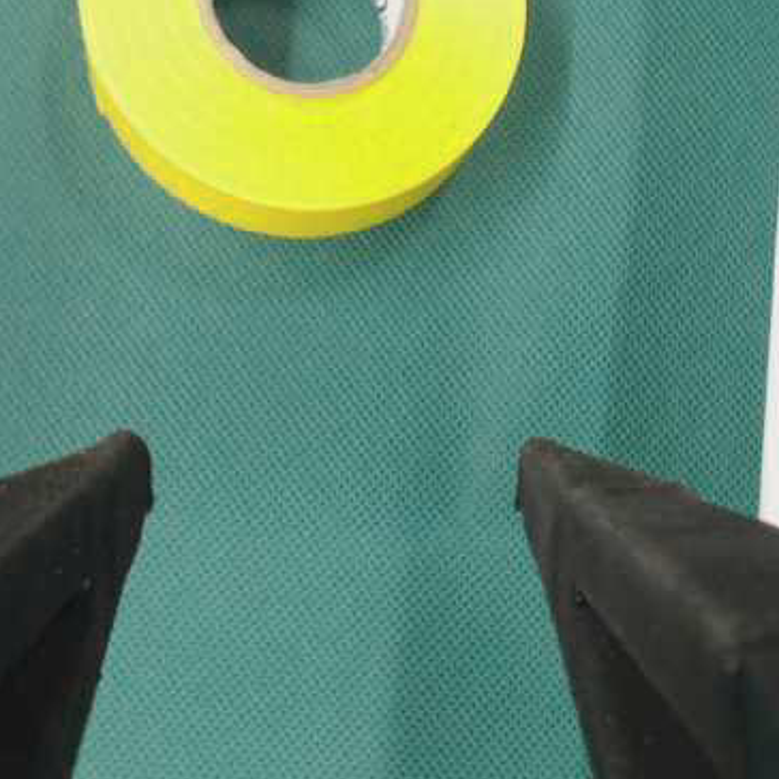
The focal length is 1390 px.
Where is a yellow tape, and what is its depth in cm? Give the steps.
Location: (309, 127)
Edges: (88, 64), (518, 64)
Apparent size = 518 - 88 = 430 px
Actual size ≈ 6.9 cm
Distance = focal length × actual size / apparent size = 1390 × 6.9 / 430 = 22.3 cm
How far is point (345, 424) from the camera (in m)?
0.238
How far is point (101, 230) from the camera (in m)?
0.237
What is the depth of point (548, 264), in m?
0.247
